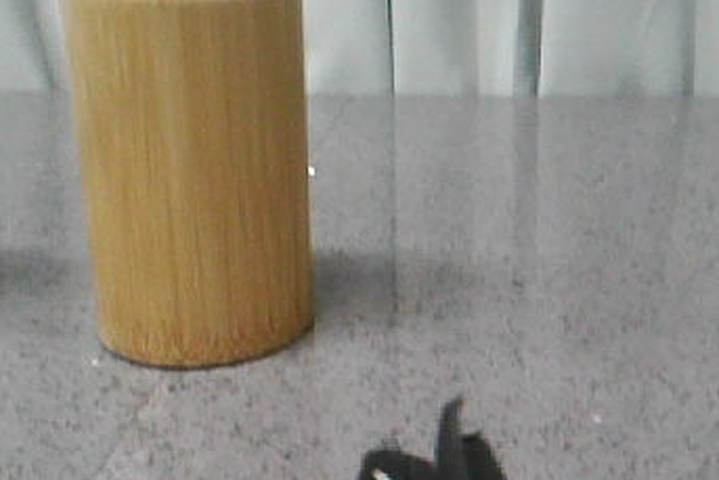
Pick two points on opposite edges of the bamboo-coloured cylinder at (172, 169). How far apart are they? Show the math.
Real size ≈ 7.5 cm
Edges: (85, 174), (307, 162)
Size in pixels = √((307 − 85)² + (174 − 162)²) = 222 px
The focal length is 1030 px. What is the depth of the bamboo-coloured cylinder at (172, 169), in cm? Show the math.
Distance from the camera = focal length × real size ÷ size in pixels = 1030 × 7.5 ÷ 222 = 34.8 cm
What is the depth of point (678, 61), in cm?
75.4
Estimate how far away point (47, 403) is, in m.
0.34
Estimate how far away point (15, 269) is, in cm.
45.8
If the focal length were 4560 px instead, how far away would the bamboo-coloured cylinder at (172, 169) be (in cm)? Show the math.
Distance from the camera = focal length × real size ÷ size in pixels = 4560 × 7.5 ÷ 222 = 154.1 cm
